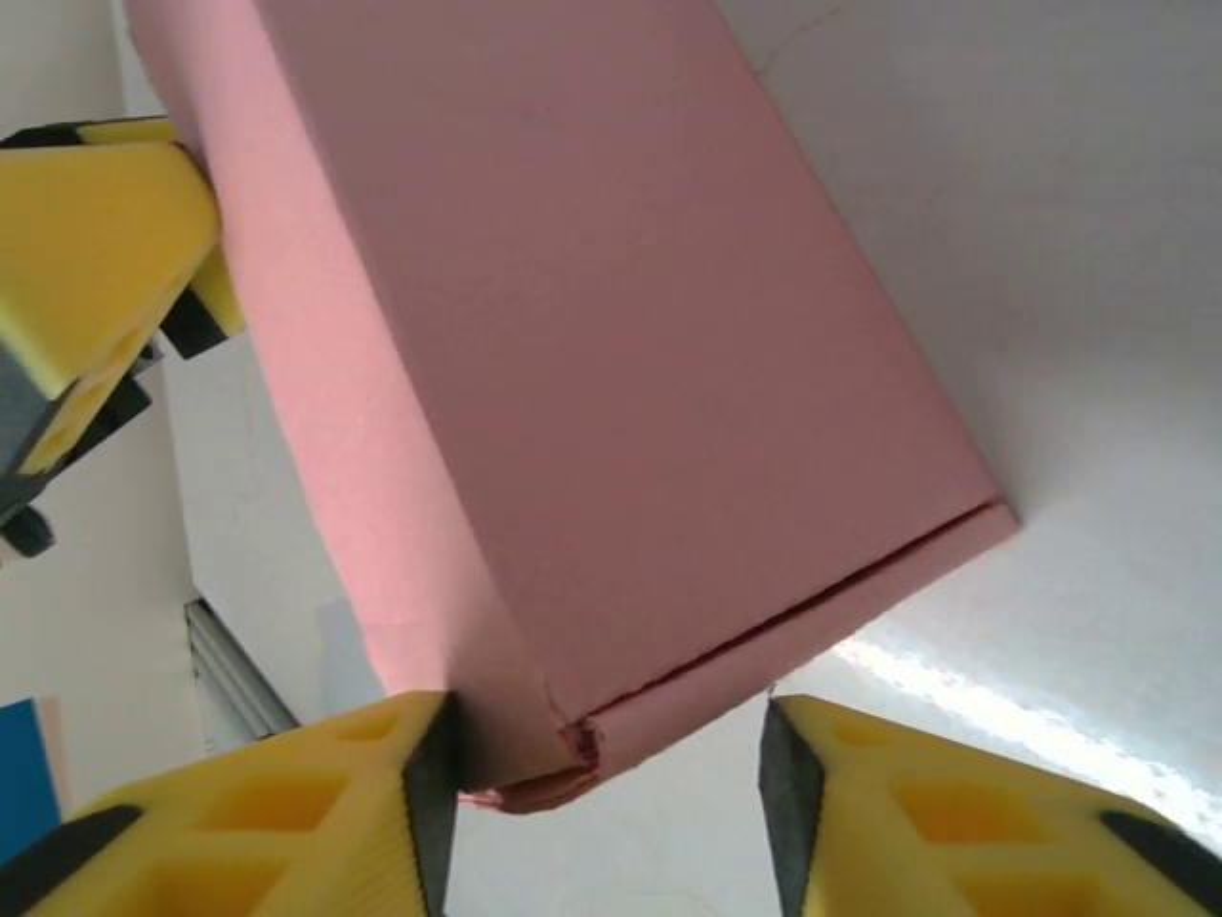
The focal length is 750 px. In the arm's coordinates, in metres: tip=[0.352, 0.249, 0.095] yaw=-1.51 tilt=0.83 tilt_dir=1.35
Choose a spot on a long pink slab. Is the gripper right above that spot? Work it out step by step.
Long pink slab: pixel (613, 409)
Where the gripper would land: (618, 726)
Error right in the image ≈ -0.010 m
Error up in the image ≈ 0.038 m
Image right, in the arm's axes = (cos(yaw), sin(yaw)) = (cos(-1.51), sin(-1.51)) = (0.061, -0.998)
Image up, in the arm's axes = (-sin(yaw), cos(yaw)) = (0.998, 0.061)
Move = error right × image right + error up × image up = -0.010 × (0.061, -0.998) + 0.038 × (0.998, 0.061) = (0.037, 0.012) m
New position = tip + move = (0.352, 0.249) + (0.037, 0.012) = (0.389, 0.261) m
Distance to move = √(0.037² + 0.012²) = 0.039 m
Lined up (within 0.02 m)? 0.039 ≥ 0.02, so no
